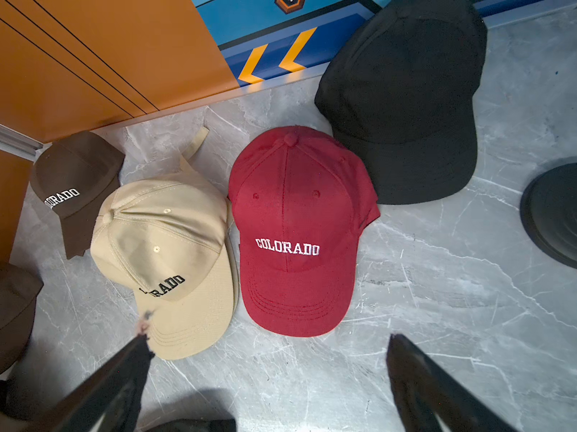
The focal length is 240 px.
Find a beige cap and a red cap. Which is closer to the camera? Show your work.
Beige cap: pixel (159, 245), depth ≈ 32.5 cm
Red cap: pixel (303, 197), depth ≈ 26.2 cm
Comparison: 26.2 < 32.5
Answer: red cap
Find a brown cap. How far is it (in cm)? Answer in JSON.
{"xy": [75, 179], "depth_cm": 45.6}
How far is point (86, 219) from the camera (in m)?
0.48
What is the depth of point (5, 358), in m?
0.46
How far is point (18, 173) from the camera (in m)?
0.64
